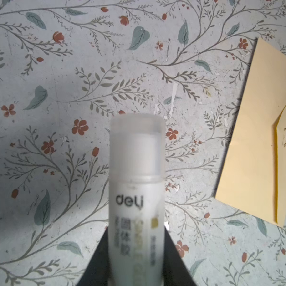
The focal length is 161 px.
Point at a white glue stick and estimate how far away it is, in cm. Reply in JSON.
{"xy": [136, 173], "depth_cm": 6.1}
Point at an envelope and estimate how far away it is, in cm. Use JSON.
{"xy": [264, 133], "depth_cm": 21.4}
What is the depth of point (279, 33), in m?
0.239
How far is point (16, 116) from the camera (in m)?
0.159
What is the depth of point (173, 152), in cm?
19.0
